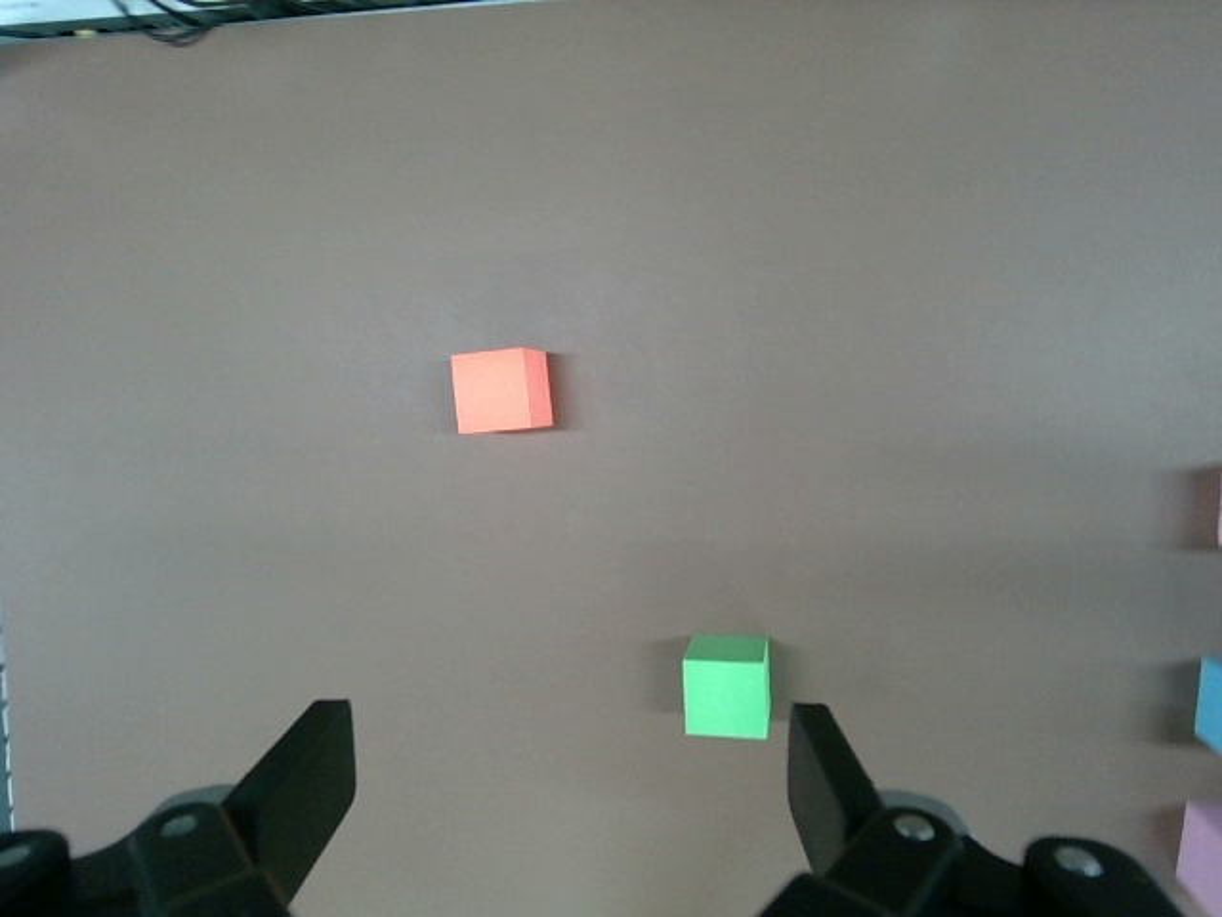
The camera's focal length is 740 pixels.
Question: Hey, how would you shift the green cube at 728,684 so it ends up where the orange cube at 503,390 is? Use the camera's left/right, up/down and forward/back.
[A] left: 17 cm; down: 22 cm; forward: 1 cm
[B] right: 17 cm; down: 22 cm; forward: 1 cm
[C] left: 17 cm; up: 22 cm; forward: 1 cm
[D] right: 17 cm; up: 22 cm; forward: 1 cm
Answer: [C] left: 17 cm; up: 22 cm; forward: 1 cm

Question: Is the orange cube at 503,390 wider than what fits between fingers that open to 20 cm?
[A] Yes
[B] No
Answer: [B] No

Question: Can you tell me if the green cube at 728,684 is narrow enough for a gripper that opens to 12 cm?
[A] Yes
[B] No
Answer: [A] Yes

